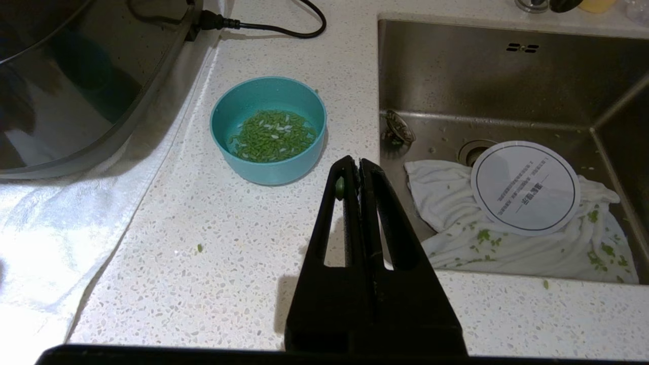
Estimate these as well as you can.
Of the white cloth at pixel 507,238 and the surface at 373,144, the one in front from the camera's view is the surface at 373,144.
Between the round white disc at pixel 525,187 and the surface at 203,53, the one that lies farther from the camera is the round white disc at pixel 525,187.
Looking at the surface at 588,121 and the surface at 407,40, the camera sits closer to the surface at 407,40.
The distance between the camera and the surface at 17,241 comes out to 0.299m.
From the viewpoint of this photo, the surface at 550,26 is 0.505m away.
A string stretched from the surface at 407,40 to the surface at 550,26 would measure 0.219m.
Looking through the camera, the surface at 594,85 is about 0.582m away.
